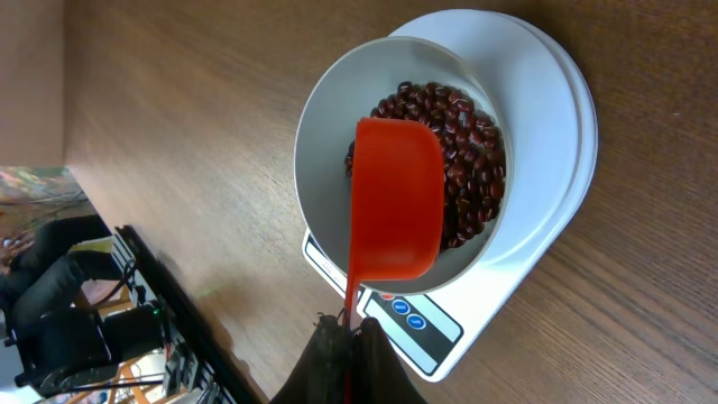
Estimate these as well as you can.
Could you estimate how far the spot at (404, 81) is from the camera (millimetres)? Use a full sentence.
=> Relative to the camera, the spot at (404, 81) sits at a depth of 201 mm.
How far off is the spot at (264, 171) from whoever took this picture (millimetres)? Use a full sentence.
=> The camera sees the spot at (264, 171) at a depth of 365 mm.
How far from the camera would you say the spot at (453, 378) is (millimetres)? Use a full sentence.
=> The distance from the camera to the spot at (453, 378) is 258 mm.
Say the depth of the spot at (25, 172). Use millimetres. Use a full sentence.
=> The spot at (25, 172) sits 2132 mm from the camera.
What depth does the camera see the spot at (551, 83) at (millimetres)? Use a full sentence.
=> Seen from the camera, the spot at (551, 83) lies at a depth of 165 mm.
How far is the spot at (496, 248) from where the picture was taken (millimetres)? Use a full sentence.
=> The camera depth at the spot at (496, 248) is 190 mm.
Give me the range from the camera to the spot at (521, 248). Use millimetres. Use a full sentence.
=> The camera depth at the spot at (521, 248) is 187 mm.
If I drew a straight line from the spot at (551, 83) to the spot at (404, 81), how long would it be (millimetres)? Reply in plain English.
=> Straight-line distance, the spot at (551, 83) to the spot at (404, 81): 73 mm.
